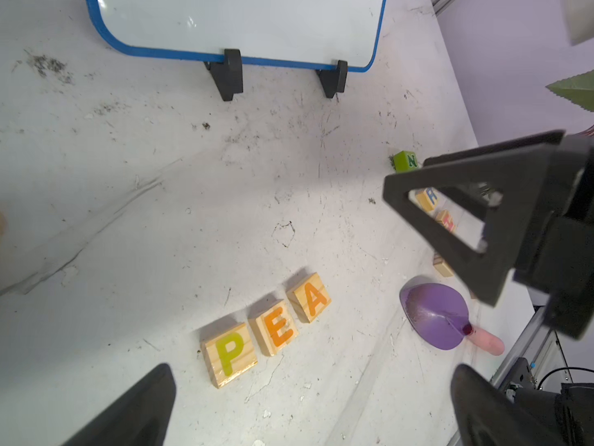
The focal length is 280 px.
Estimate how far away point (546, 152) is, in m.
0.102
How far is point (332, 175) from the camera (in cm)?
31.3
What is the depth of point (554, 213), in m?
0.103
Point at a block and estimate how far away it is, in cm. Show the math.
Pixel: (275, 330)
Endpoints: (266, 310), (283, 347)
Span in pixels = √((283 − 266)² + (347 − 310)²) = 41 px
Physical span ≈ 3.0 cm
Distance = focal length × physical span ÷ span in pixels = 280 × 3.0 ÷ 41 = 20.5 cm
